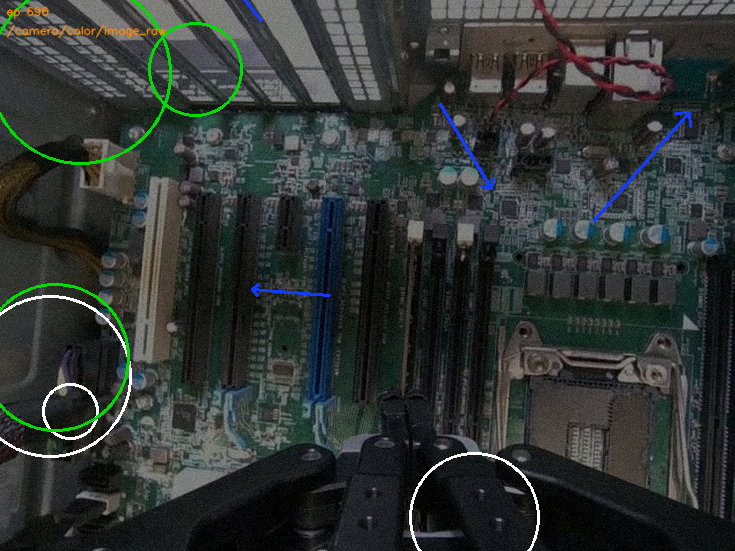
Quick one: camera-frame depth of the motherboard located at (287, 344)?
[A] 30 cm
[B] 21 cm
[B]
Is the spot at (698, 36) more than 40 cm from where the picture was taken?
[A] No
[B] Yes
[A]
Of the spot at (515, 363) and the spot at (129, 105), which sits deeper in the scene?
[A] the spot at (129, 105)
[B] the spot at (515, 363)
[A]
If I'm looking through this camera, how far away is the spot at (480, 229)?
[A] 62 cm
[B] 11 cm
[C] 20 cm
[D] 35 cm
[C]
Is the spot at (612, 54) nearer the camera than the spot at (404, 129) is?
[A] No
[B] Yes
[B]
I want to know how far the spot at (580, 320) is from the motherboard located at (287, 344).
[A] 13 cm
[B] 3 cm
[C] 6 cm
[A]
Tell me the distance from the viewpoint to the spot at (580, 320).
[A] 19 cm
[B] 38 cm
[A]
